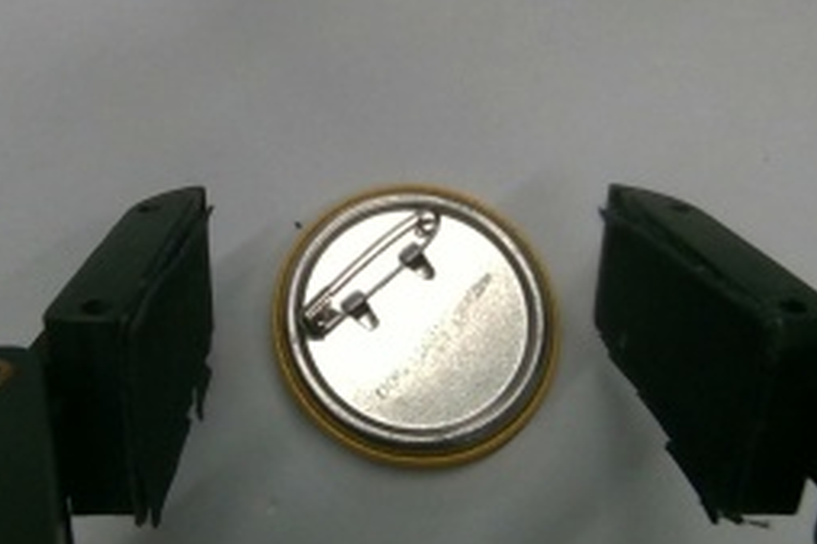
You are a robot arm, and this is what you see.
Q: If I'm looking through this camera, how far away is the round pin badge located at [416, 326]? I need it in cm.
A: roughly 11.0cm
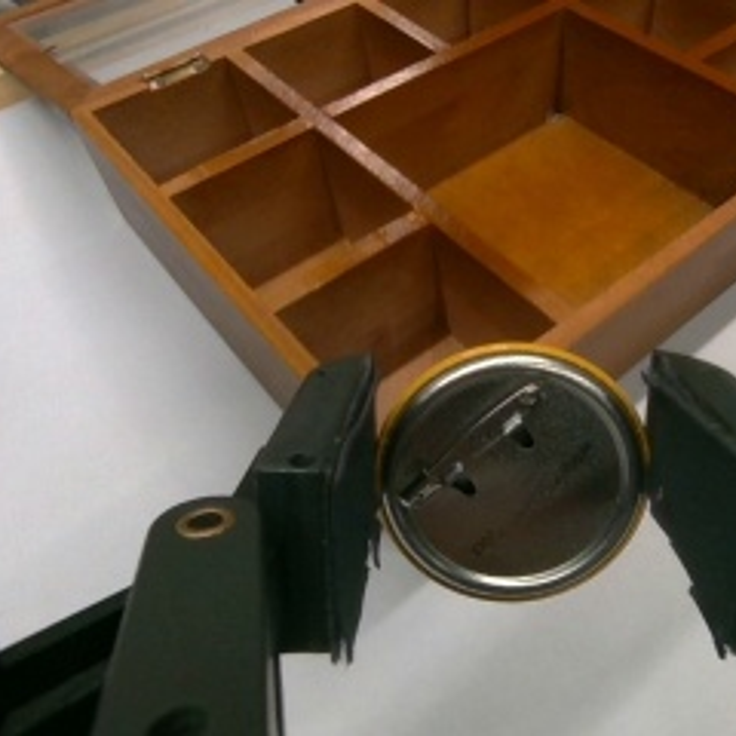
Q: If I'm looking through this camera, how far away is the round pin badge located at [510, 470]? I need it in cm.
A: roughly 9.5cm
